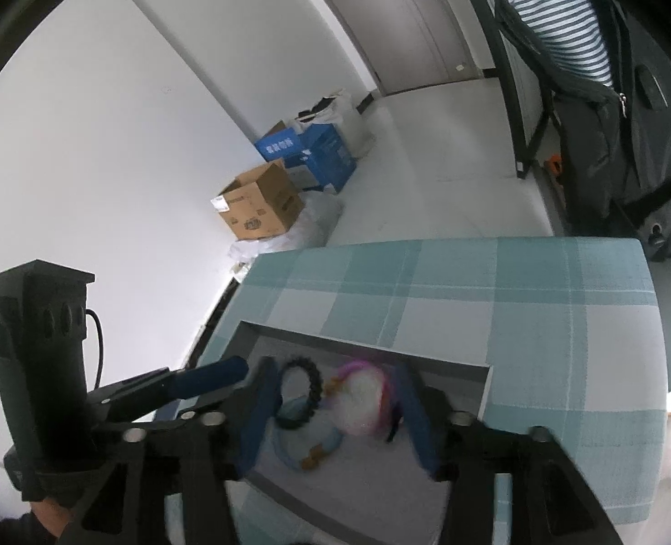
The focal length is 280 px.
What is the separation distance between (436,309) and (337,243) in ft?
2.75

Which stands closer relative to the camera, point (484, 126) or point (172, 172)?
point (172, 172)

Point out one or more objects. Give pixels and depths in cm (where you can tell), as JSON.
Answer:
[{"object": "black beaded bracelet", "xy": [306, 385]}, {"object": "white fluffy ball", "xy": [362, 404]}, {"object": "light blue bracelet", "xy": [326, 444]}, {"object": "shallow grey tray", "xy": [367, 508], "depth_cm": 12.6}]

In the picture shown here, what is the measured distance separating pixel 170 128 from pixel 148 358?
87.3 cm

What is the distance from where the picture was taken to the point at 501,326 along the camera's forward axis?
0.17m

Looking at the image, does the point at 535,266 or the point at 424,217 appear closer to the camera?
the point at 535,266

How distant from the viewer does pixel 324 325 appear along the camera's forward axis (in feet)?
0.81

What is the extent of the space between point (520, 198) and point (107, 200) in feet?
4.46

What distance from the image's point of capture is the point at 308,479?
156 mm

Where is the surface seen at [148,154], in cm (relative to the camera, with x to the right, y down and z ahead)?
(-68.1, -44.4, 78.9)

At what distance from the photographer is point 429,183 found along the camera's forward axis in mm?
993

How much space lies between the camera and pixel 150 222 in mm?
833

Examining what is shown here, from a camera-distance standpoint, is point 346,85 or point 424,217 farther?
point 346,85

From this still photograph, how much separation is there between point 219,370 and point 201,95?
121.3cm

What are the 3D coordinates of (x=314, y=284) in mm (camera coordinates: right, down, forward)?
(-21, 13, 289)

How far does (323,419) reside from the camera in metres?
0.18

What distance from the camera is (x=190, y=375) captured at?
0.523 feet

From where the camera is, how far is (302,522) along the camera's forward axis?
0.14m
